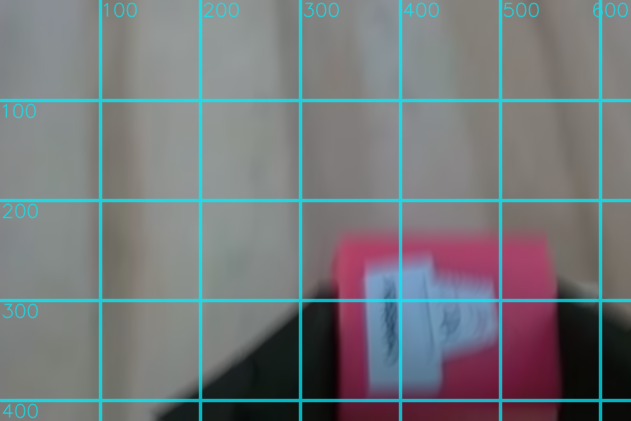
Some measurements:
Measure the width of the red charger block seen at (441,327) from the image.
3.7 cm
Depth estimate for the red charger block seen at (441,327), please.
9.1 cm
